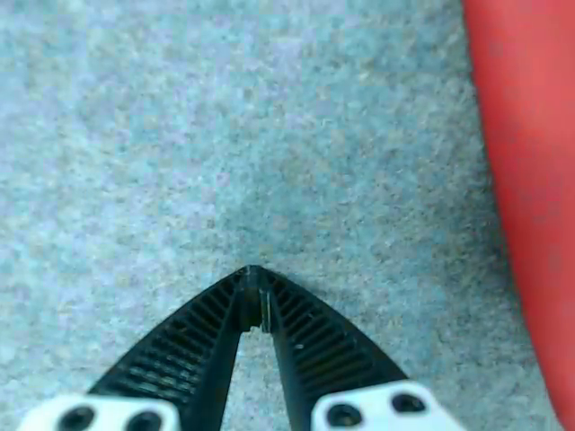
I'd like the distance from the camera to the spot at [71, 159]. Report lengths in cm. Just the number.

11.3

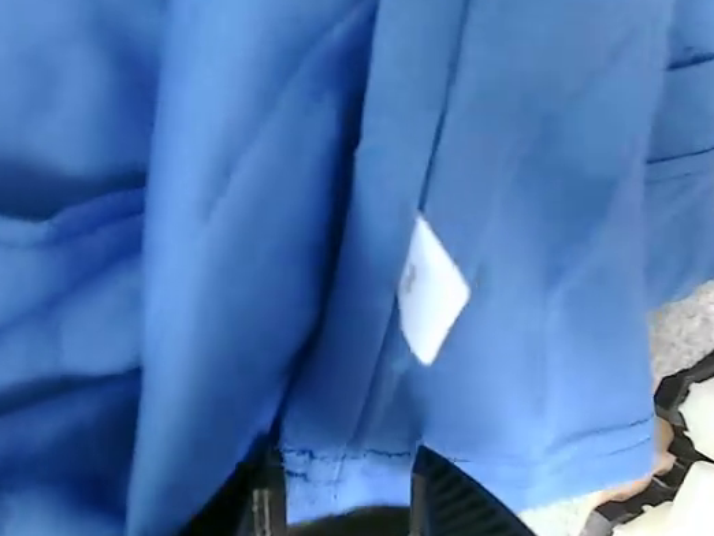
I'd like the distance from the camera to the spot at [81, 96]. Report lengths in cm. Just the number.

9.6

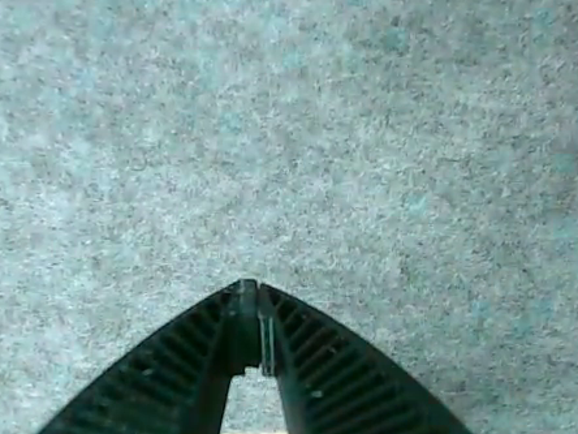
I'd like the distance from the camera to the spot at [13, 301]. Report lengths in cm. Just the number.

20.9

